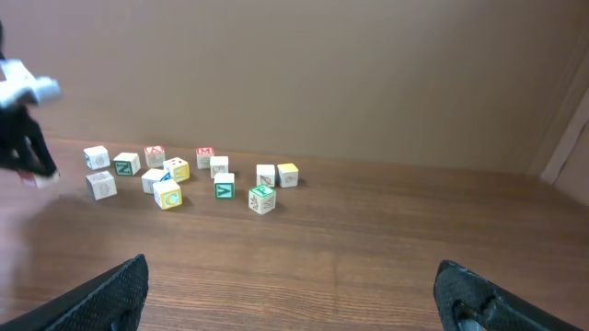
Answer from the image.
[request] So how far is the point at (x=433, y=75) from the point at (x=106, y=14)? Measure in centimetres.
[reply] Around 61.5 centimetres
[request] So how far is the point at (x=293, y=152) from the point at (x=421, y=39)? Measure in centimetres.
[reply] Around 32.5 centimetres
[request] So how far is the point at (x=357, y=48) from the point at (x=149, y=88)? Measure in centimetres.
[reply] Around 41.0 centimetres
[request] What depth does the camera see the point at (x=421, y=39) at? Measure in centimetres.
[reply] Around 54.1 centimetres
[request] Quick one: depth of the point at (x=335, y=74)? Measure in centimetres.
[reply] Around 57.0 centimetres
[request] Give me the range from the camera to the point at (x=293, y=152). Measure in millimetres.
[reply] Around 642 millimetres
